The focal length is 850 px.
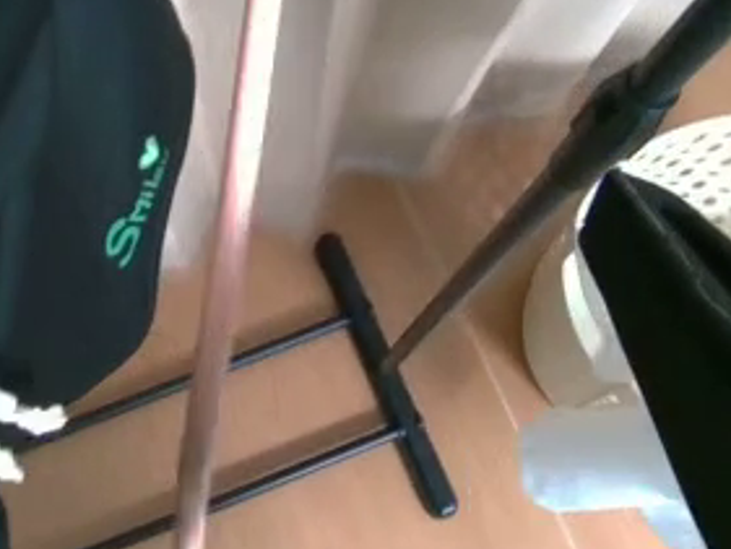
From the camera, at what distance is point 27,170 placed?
0.336 metres

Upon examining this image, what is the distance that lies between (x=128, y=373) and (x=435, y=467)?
436 millimetres

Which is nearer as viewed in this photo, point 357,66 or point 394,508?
point 357,66

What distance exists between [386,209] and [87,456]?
565 mm

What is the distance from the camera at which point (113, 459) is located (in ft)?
3.738

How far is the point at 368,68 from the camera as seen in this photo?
3.303ft

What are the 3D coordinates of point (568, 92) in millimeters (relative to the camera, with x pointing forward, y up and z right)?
(1273, 261, 282)

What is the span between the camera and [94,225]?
451mm

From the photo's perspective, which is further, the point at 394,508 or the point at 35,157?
the point at 394,508

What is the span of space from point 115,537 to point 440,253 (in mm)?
610

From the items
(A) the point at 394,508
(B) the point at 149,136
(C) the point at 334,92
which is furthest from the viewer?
(A) the point at 394,508

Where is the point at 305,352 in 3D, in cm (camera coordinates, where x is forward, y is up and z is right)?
(121.3, -10.9, -8.7)

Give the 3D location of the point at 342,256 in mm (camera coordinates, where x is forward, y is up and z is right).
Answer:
(1243, 27, -37)

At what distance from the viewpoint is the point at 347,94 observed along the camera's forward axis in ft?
3.170

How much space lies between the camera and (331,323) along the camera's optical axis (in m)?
1.216

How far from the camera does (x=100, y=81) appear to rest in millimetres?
411

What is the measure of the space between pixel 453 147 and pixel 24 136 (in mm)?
1070

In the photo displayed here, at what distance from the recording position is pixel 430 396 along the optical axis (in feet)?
4.015

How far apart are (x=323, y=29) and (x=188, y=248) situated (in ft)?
1.676

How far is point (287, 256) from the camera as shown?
1257 millimetres

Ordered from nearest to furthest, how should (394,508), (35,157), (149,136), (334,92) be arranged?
(35,157)
(149,136)
(334,92)
(394,508)

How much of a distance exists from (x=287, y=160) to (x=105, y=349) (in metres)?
0.529
